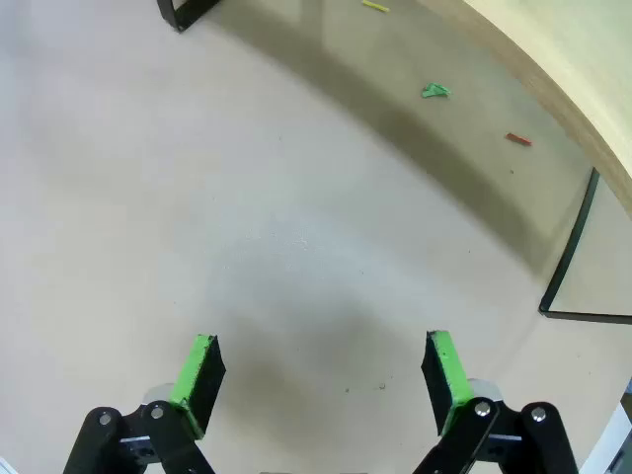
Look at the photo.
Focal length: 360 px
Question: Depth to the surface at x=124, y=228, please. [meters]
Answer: 0.214 m

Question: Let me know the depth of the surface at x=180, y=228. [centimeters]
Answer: 22.0 cm

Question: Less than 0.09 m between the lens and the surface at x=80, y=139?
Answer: no

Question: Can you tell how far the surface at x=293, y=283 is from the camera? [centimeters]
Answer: 22.8 cm

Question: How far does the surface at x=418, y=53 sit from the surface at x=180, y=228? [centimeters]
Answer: 23.0 cm

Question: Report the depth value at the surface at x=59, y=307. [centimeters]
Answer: 20.0 cm

